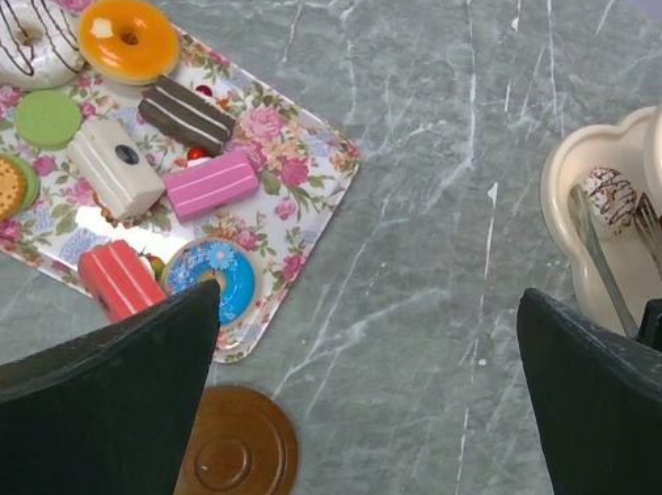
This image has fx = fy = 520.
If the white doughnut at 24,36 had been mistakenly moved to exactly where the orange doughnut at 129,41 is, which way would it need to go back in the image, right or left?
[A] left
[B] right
[A] left

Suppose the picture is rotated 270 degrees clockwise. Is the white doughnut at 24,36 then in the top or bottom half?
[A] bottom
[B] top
[A] bottom

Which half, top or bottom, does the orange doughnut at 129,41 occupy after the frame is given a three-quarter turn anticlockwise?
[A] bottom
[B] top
[B] top

